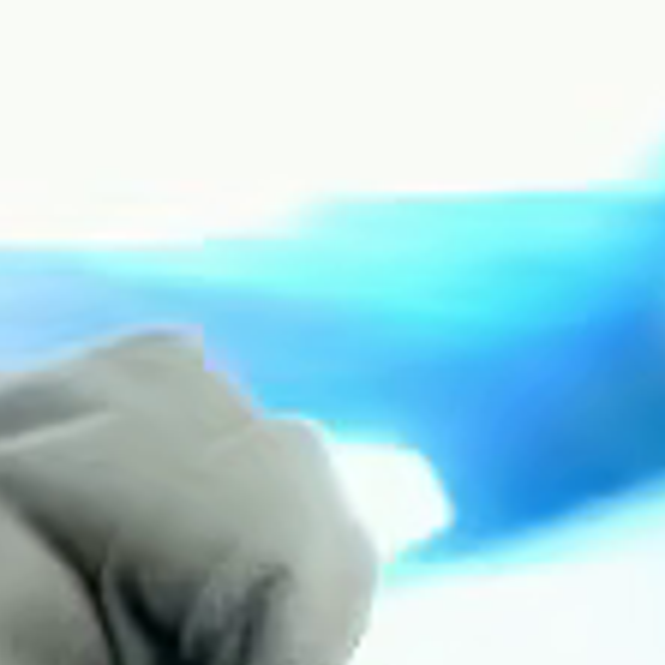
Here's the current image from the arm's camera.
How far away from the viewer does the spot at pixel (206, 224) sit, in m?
0.577

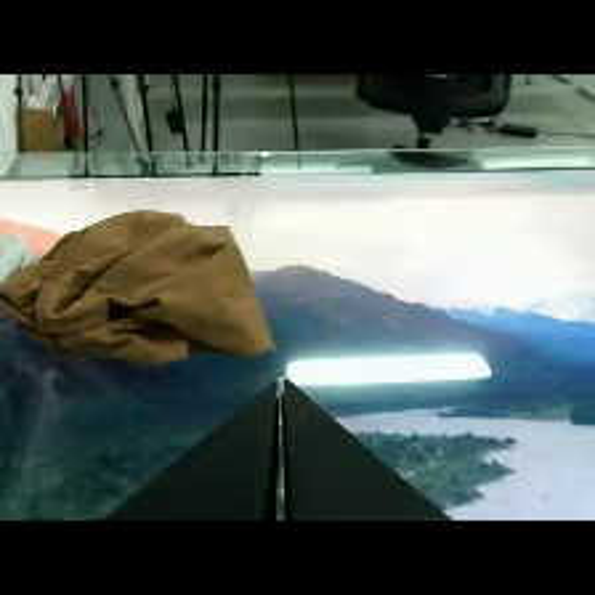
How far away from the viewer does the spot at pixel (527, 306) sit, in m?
0.733

